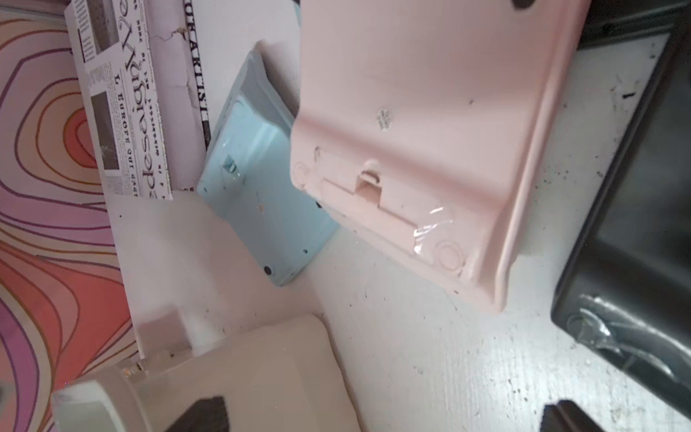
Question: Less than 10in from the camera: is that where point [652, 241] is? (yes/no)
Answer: yes

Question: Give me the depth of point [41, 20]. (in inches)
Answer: I'd estimate 25in.

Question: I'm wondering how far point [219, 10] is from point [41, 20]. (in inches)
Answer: ~18in

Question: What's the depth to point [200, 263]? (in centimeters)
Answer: 45cm, roughly.

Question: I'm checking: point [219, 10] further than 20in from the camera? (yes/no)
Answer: no

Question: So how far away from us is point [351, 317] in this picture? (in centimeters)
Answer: Approximately 29cm.

